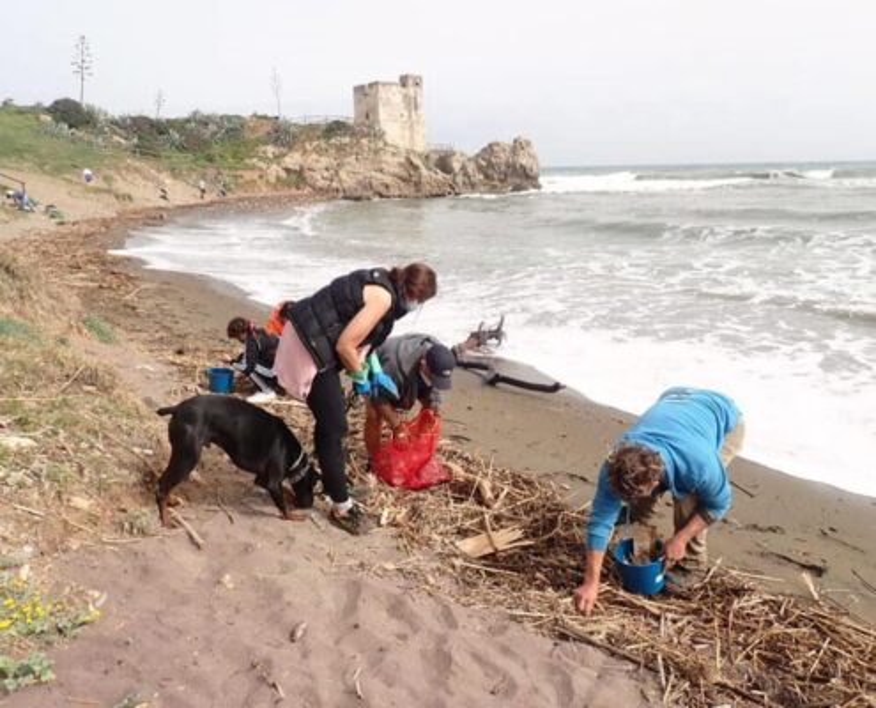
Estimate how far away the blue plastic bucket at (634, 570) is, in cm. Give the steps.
Opposite edges: (632, 538), (632, 593)
Physical size ≈ 28.8 cm
Apparent size = 593 − 538 = 55 px
Focal length ≈ 730 px
Distance from the camera = focal length × physical size / apparent size = 730 × 28.8 / 55 = 382.3 cm
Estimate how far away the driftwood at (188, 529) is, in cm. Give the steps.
Opposite edges: (167, 509), (203, 548)
Physical size ≈ 28.5 cm
Apparent size = √((203 − 167)² + (548 − 509)²) = 53 px
Distance from the camera = focal length × physical size / apparent size = 730 × 28.5 / 53 = 392.5 cm
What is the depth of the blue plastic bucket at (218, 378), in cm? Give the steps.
Opposite edges: (207, 380), (234, 380)
Physical size ≈ 23.7 cm
Apparent size = 234 − 207 = 27 px
Distance from the camera = focal length × physical size / apparent size = 730 × 23.7 / 27 = 640.8 cm
